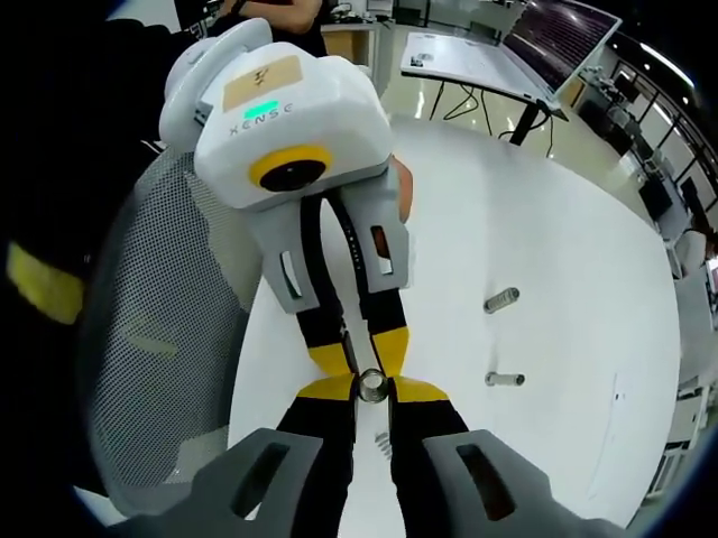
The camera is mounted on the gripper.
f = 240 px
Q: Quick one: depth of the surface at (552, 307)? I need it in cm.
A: 24.9 cm.
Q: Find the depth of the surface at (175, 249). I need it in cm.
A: 17.6 cm.
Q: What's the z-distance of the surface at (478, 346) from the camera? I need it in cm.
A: 23.4 cm.
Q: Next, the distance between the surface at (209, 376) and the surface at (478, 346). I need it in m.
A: 0.310 m.
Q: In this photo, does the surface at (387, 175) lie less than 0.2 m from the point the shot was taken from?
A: Yes.
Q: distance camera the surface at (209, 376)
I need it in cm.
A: 21.2 cm.
